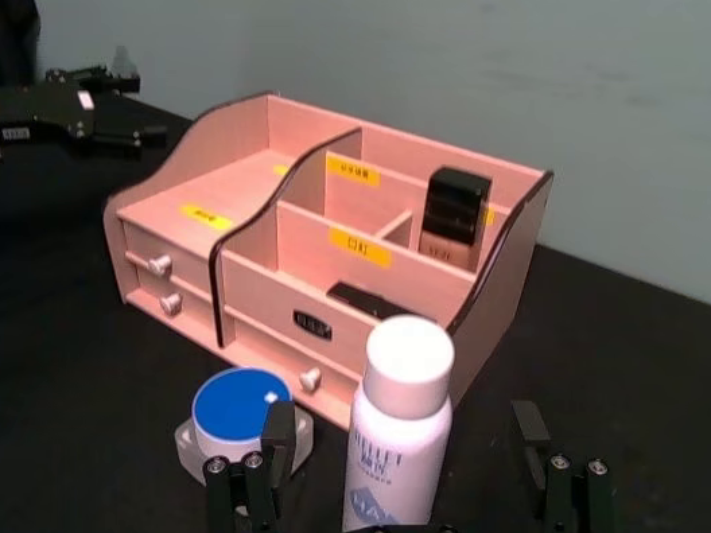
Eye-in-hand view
Q1. Tell me the distance between the camera and pixel 536,11. Report lengths in millimetres.
A1. 475

Q2. Tell me the distance between the camera and pixel 617,230. Report lengths in millimetres.
A2. 523

Q3. Tell me the distance between the camera and pixel 675,349. Report lengths in millimetres.
A3. 426

Q4. Tell me the distance between the camera and pixel 346,179. Report lengths in millimetres.
A4. 416

Q5. Tell me the distance between the camera and pixel 175,233. Report lengths in millimetres.
A5. 385

